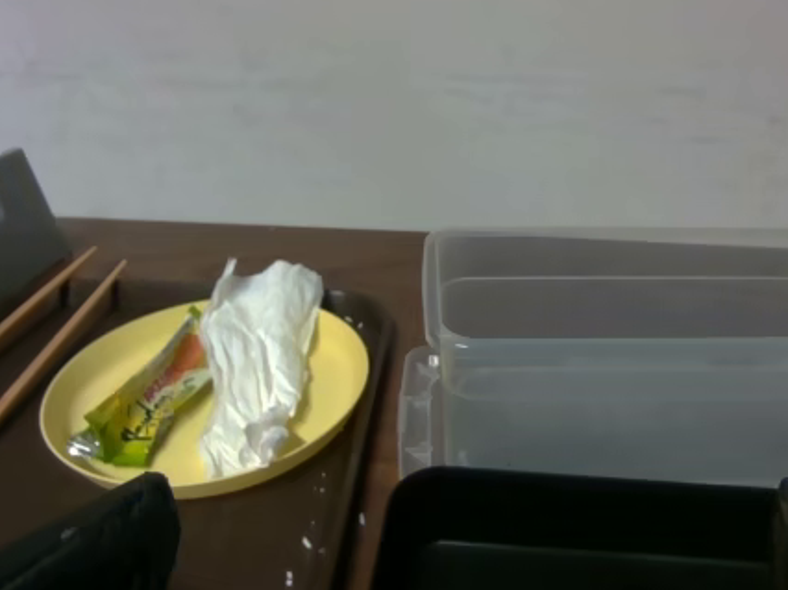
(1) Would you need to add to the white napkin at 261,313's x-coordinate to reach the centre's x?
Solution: yes
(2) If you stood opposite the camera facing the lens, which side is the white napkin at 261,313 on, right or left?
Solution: right
